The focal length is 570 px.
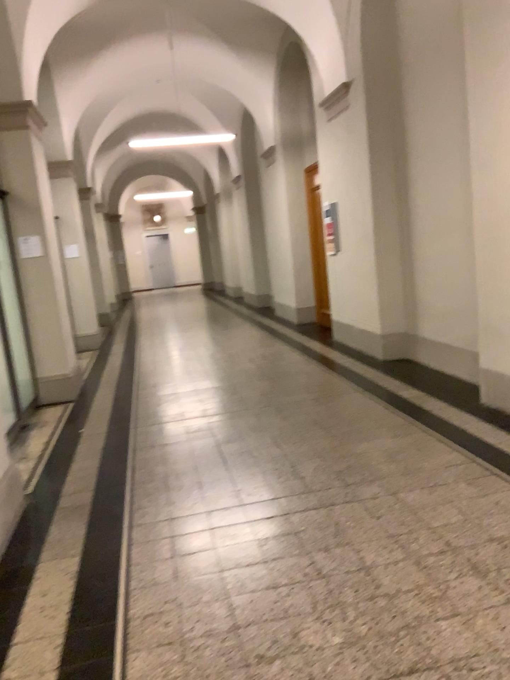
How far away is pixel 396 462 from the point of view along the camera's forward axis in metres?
3.48

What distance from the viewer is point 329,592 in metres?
2.27

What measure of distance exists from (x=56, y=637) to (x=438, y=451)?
7.95ft

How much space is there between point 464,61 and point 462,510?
326 centimetres

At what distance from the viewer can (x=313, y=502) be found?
3088 mm

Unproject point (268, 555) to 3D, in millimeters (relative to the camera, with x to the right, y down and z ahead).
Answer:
(66, 1020, 2598)

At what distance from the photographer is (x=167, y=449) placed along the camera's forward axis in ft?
13.5

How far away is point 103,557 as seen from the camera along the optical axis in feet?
8.89

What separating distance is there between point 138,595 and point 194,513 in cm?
74

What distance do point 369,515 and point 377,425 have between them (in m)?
1.38

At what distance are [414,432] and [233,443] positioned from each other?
128 centimetres

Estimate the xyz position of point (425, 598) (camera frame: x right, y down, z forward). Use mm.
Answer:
(660, 1022, 2186)

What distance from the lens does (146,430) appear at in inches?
180

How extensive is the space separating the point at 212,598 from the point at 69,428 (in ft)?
9.49

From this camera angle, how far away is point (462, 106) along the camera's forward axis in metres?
4.51

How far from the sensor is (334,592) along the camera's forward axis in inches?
89.3

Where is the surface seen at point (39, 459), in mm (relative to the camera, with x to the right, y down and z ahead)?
(-1538, 913, 4078)

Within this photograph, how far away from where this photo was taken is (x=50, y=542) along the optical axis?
292 centimetres
